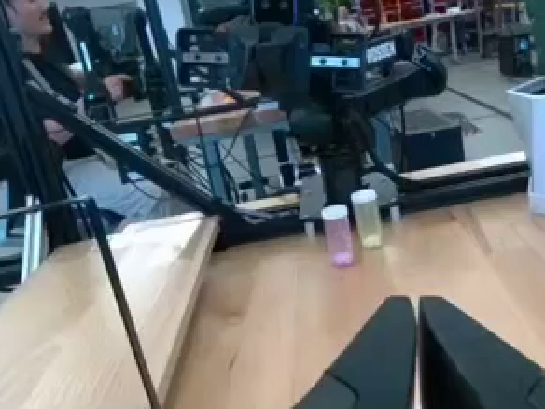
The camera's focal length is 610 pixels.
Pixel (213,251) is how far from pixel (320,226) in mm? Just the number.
137
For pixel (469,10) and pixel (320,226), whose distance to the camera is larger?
pixel (469,10)
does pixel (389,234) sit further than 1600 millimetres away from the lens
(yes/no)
No.
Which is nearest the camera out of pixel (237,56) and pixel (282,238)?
pixel (237,56)
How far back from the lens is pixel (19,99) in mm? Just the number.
732
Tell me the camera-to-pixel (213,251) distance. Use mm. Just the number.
773
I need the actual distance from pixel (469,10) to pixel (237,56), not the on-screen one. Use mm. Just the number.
4336
